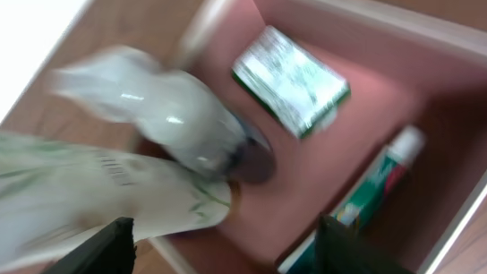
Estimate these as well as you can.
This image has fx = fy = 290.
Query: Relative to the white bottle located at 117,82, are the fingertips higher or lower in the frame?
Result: In the frame, the fingertips appear lower than the white bottle located at 117,82.
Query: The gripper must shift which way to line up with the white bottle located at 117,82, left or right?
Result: The white bottle located at 117,82 is positioned to the gripper's left.
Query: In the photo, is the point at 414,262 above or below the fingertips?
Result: In the photo, the point at 414,262 is below the fingertips.
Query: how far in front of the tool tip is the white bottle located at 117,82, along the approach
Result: The approach depth from the fingertips to the white bottle located at 117,82 is about 5.6 centimetres.
